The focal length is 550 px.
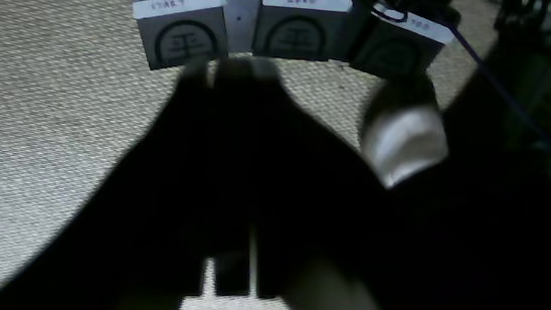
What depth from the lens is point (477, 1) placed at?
2.074 ft

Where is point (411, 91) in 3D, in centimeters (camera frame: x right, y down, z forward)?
(16.9, -8.1, 70.0)

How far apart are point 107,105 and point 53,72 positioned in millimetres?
75

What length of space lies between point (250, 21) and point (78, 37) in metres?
0.202

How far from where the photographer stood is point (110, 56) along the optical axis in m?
0.646

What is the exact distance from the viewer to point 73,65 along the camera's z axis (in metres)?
0.644

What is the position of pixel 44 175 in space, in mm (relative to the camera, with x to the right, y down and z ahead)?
(-311, 28, 726)

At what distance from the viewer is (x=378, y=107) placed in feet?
2.339

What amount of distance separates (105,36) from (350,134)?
1.156 ft

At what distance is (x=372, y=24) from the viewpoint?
0.640m

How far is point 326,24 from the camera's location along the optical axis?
24.96 inches

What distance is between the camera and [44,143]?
69.7cm

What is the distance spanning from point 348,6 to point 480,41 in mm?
180

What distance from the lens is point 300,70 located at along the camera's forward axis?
27.74 inches

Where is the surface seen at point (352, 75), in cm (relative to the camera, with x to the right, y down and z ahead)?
(9.9, -10.3, 72.3)

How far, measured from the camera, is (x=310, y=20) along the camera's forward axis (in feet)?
2.054

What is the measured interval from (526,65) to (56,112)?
0.567m

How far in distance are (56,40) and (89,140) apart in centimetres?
14.3
